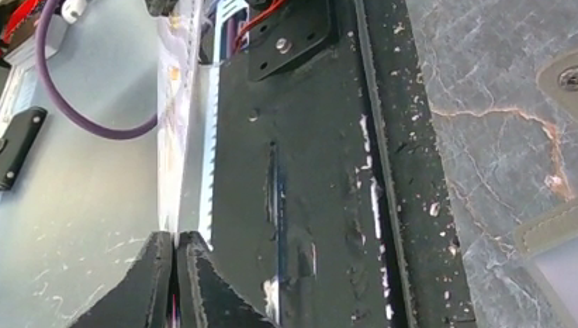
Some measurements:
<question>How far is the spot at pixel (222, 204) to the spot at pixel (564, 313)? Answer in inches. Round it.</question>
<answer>8 in</answer>
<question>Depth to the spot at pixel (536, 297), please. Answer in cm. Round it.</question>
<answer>25 cm</answer>
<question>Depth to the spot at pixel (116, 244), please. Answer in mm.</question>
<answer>459 mm</answer>
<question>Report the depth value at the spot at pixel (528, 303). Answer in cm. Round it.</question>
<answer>25 cm</answer>
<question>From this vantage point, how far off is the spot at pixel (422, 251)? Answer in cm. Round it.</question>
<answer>30 cm</answer>
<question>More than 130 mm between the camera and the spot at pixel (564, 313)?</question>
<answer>yes</answer>
